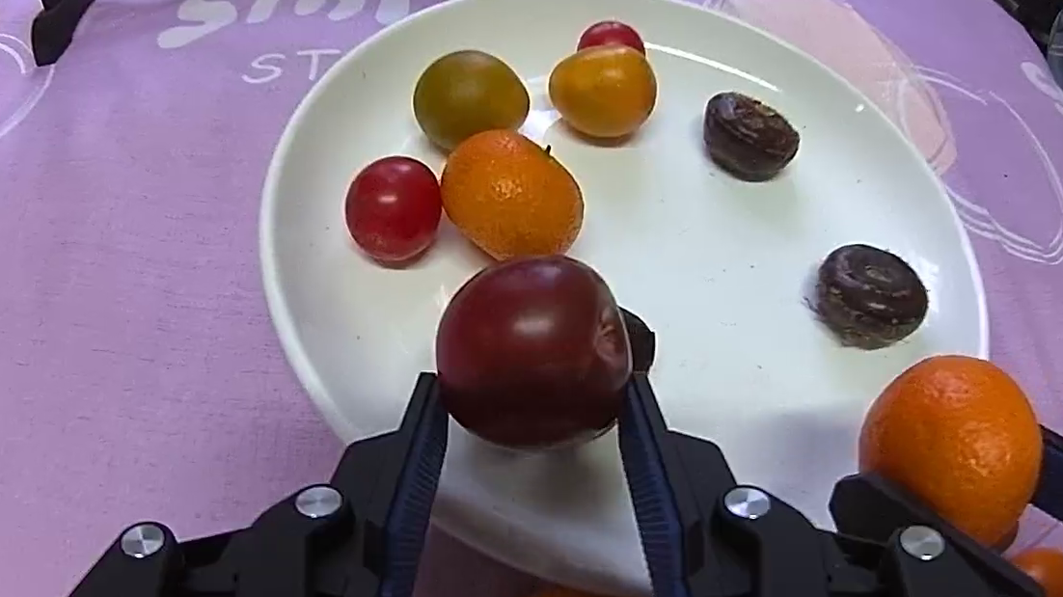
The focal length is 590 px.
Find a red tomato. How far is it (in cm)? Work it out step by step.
Position in the image: (392, 200)
Edge pixels: (393, 156), (393, 264)
Size in the image = 264 − 156 = 108 px
Real size ≈ 3.3 cm
Distance = focal length × real size / size in the image = 590 × 3.3 / 108 = 18.0 cm
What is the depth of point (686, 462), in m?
0.089
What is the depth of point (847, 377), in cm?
18.0
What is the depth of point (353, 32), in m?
0.264
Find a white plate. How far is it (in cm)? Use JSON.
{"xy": [713, 257], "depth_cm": 20.8}
